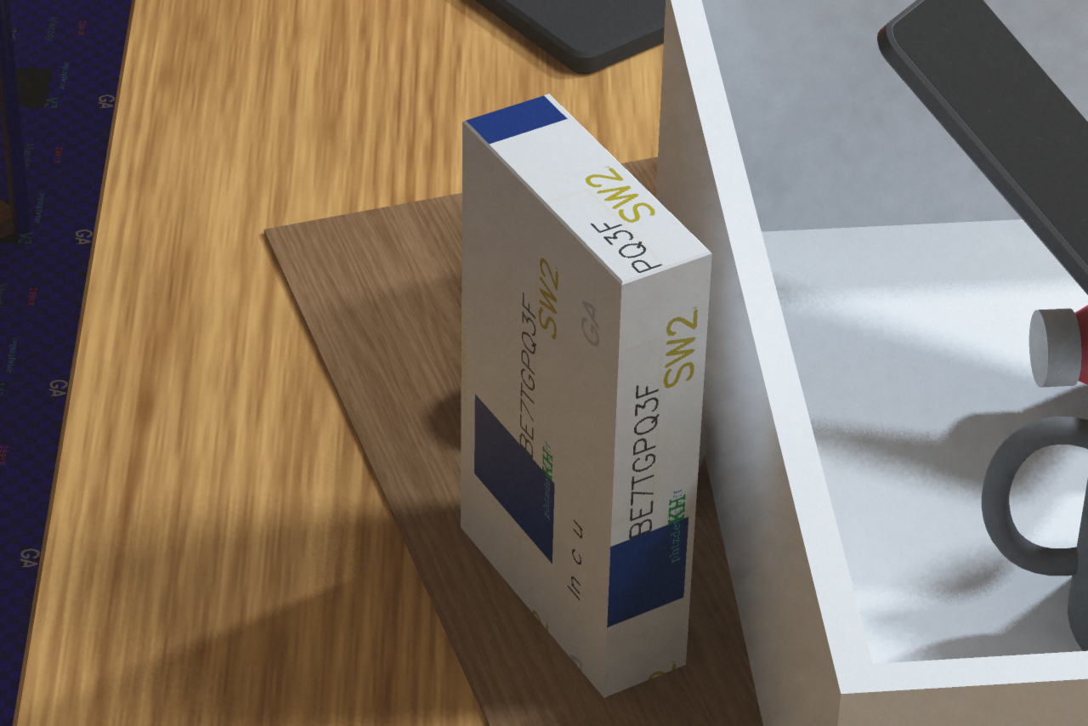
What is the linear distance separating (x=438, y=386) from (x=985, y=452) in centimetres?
21.5

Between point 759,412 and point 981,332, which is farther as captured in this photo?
point 981,332

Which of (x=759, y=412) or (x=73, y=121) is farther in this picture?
(x=73, y=121)

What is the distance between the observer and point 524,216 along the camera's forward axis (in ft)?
3.650

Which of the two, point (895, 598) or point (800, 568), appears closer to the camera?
point (800, 568)

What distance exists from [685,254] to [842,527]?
0.210m

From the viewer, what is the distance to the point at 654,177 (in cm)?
142.6

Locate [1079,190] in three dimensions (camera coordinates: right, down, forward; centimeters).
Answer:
(20.0, -6.4, 124.3)

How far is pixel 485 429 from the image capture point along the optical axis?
119.9cm

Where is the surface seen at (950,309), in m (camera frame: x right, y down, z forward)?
(0.165, -0.022, 1.354)

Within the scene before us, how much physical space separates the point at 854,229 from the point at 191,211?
27.8 centimetres

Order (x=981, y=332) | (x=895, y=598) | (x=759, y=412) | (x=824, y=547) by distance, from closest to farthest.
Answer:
(x=824, y=547), (x=759, y=412), (x=895, y=598), (x=981, y=332)

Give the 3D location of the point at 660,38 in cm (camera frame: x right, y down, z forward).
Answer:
(5.2, -14.6, 150.5)

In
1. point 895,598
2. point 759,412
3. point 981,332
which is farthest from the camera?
point 981,332

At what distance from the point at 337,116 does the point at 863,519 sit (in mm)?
339

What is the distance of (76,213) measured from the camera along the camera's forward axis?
2.866 m

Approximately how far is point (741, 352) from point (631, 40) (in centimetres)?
34.6

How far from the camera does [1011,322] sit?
4.423 ft

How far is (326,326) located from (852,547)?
24.1 cm

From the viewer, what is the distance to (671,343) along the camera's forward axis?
3.585ft

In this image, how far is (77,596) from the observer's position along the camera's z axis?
1220 mm

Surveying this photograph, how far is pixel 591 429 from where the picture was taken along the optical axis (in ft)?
3.672

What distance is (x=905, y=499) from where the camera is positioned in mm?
1263
